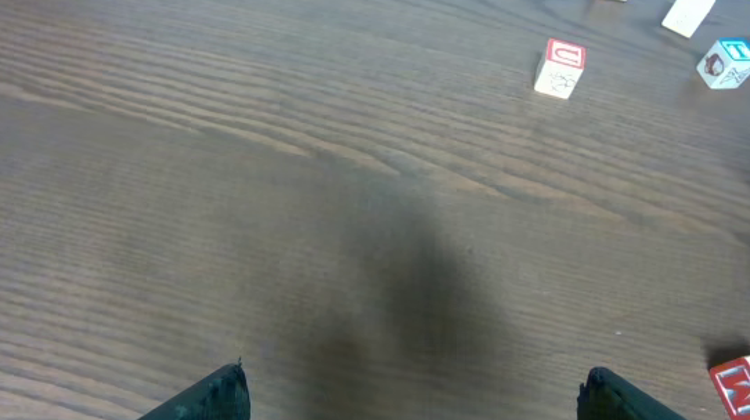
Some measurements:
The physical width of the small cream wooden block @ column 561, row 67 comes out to three centimetres.
